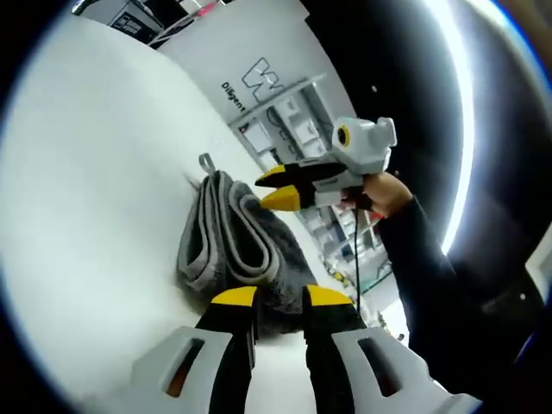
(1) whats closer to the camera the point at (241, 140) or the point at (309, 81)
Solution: point at (309, 81)
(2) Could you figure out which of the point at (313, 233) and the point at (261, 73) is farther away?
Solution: point at (313, 233)
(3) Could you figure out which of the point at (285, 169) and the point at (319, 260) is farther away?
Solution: point at (319, 260)
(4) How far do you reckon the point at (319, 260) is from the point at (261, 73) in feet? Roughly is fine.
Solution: 8
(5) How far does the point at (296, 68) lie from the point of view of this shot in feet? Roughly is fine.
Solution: 7
